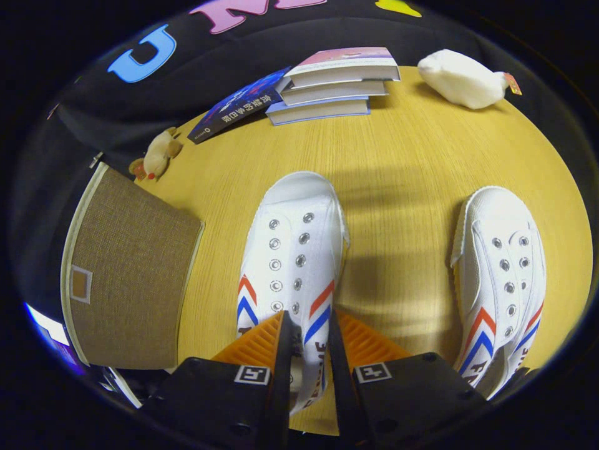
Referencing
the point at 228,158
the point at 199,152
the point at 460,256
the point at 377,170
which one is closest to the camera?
the point at 460,256

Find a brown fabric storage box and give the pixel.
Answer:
(133, 281)

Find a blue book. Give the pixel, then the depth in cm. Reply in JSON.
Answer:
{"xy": [236, 105], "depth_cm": 31.2}

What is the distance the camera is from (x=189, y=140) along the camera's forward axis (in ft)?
1.553

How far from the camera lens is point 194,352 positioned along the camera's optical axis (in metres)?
0.182

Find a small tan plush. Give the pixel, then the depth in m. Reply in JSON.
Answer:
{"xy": [156, 156], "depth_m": 0.421}

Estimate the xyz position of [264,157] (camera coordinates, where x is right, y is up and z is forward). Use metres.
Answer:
(-0.054, 0.119, 0.295)

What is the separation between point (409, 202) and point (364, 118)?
0.610 ft

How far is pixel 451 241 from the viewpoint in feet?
0.462

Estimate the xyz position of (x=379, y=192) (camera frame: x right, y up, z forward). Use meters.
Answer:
(0.080, 0.039, 0.193)

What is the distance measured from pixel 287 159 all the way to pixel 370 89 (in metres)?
0.175

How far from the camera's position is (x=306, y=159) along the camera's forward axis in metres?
0.259

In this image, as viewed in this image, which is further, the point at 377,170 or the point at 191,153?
the point at 191,153

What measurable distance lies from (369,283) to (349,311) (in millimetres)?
32

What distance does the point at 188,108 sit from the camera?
1.991ft

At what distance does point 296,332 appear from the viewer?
0.117 meters

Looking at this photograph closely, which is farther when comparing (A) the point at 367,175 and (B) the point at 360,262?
(A) the point at 367,175

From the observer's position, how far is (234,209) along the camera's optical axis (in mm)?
262

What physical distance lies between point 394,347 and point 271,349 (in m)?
0.064

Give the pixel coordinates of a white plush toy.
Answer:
(461, 78)

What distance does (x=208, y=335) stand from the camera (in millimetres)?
186
